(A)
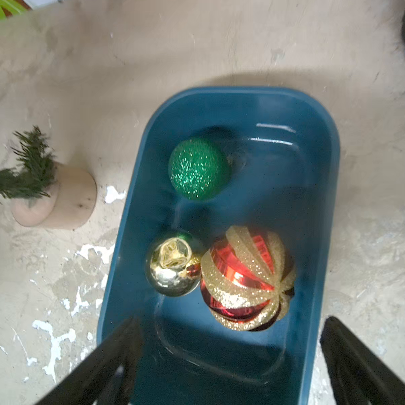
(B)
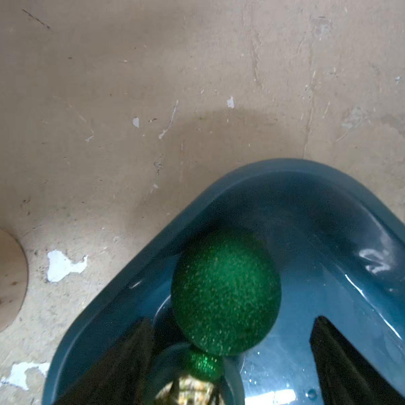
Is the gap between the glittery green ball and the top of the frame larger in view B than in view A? Yes
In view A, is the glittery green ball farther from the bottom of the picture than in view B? Yes
